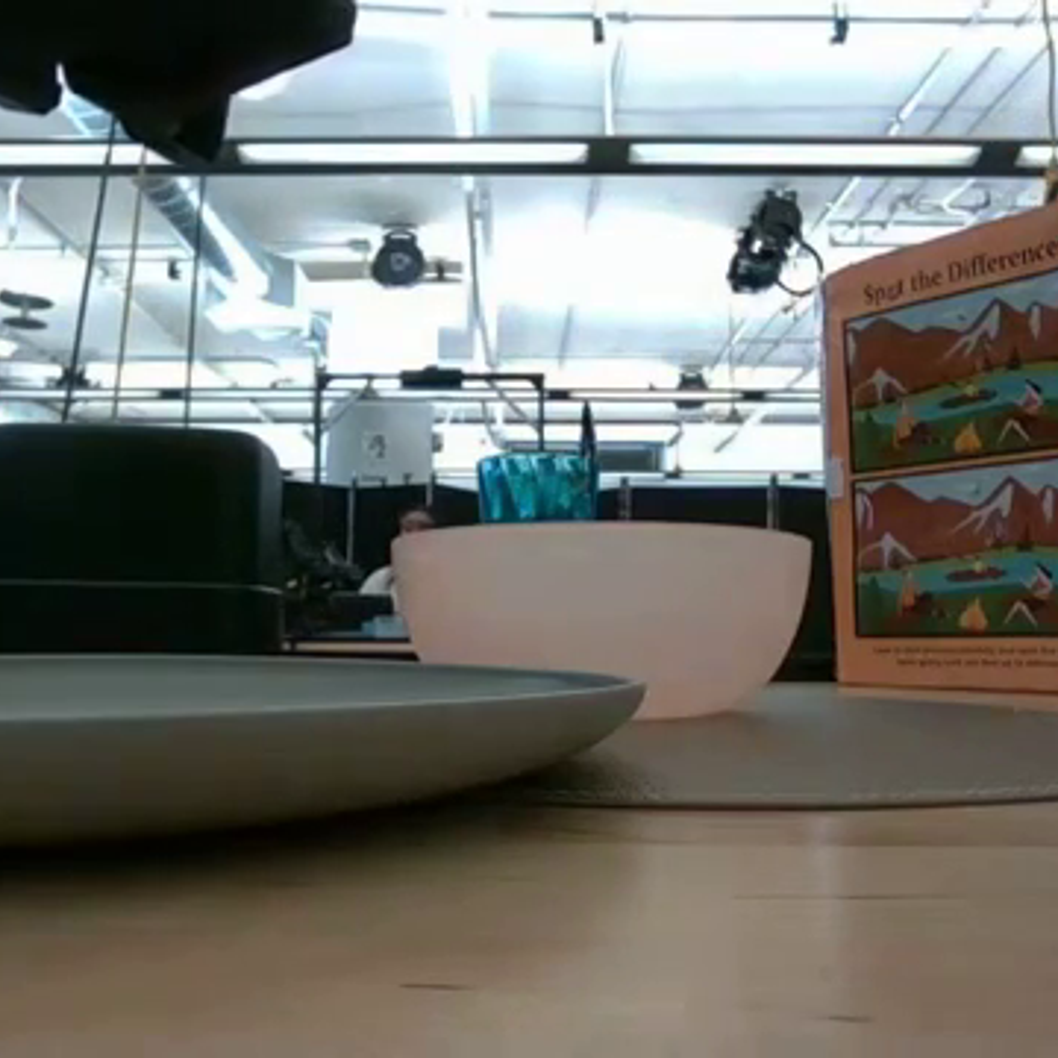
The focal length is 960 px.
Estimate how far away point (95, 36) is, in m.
0.227
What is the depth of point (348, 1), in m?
0.245
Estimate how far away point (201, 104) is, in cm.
27.4
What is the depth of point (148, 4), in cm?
22.0
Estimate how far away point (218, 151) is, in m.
0.337
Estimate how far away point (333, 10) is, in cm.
24.6
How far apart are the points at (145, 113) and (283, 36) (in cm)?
5.2
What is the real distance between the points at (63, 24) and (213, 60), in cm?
4.6
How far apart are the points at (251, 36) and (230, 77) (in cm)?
1.2
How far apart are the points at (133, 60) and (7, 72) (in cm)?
3.4
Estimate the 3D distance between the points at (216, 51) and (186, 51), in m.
0.010
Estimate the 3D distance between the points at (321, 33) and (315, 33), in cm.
0.2
